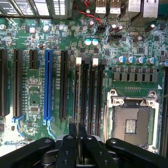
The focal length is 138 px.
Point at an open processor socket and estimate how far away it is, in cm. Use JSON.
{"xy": [132, 122], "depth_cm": 19.0}
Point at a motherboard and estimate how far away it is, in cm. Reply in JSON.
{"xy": [34, 91], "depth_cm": 18.9}
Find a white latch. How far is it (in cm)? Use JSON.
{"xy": [78, 61], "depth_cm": 16.9}
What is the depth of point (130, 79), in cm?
18.3
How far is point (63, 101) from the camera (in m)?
0.19
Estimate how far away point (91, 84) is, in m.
0.18
